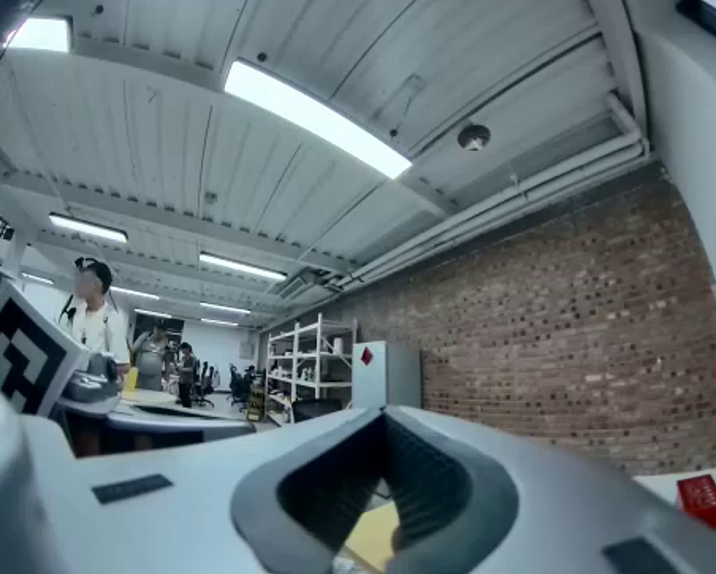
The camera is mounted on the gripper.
- range delta the surface at (442, 227) minus the surface at (552, 382) (centimeters): 69
- range delta the surface at (504, 405) minus the surface at (594, 422) (centimeters): 59
- range delta the surface at (434, 290) minus the surface at (392, 118) (centimeters): 108
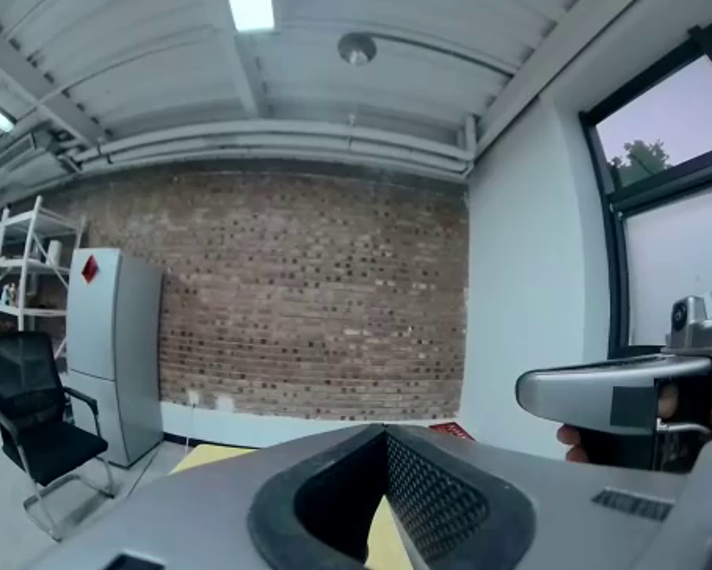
- range delta the surface at (380, 396) minus the surface at (502, 275) (centimeters): 27
- range delta the surface at (392, 127) minus the surface at (289, 126) (centimeters): 38
